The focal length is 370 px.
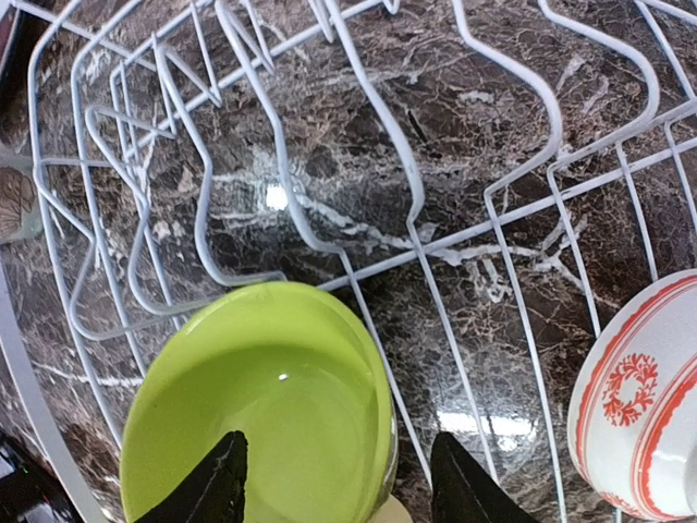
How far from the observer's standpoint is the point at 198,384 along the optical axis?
151 millimetres

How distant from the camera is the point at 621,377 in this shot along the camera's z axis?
0.097m

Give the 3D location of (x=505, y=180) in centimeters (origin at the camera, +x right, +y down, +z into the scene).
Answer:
(7.4, -3.6, 15.1)

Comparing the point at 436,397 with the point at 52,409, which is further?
the point at 52,409

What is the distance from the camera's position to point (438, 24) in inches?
5.90

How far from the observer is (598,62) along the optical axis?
0.420 ft

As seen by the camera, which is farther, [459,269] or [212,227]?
[212,227]

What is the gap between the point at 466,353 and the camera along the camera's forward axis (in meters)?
0.165

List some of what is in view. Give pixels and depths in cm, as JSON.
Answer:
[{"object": "lime bowl", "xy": [261, 414], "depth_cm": 16.2}, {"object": "red-patterned bowl", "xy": [637, 403], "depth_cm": 8.8}]

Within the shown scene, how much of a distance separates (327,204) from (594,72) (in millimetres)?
146

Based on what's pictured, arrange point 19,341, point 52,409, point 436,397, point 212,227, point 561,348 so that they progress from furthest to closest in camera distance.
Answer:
point 52,409, point 212,227, point 436,397, point 561,348, point 19,341

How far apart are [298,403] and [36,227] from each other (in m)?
0.280

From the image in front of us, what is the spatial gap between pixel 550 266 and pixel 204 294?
18.3 cm

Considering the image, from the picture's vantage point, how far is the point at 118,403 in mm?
252

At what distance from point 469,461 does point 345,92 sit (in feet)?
0.529

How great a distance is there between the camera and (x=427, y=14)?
151 millimetres

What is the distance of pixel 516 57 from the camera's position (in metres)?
0.141

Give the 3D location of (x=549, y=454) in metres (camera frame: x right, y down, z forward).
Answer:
(0.110, 0.100, 0.155)
